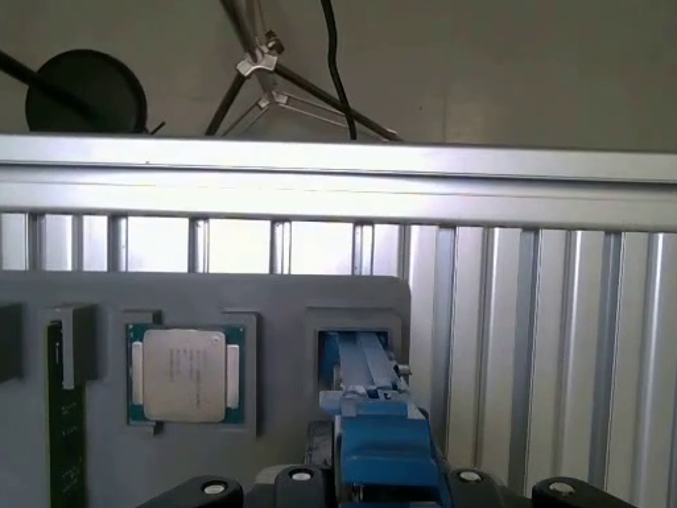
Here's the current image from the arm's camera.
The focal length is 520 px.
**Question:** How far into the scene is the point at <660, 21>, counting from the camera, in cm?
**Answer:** I'd say 108.0 centimetres.

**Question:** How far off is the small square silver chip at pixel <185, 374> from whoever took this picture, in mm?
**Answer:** About 227 millimetres.

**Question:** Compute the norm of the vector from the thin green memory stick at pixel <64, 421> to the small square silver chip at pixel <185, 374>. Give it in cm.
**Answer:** Close to 5.9 centimetres.

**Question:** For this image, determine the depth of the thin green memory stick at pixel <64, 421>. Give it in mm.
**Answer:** Close to 225 millimetres.

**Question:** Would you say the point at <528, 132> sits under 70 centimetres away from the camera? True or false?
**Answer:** False

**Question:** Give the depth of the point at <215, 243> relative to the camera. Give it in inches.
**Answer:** I'd say 9.8 inches.

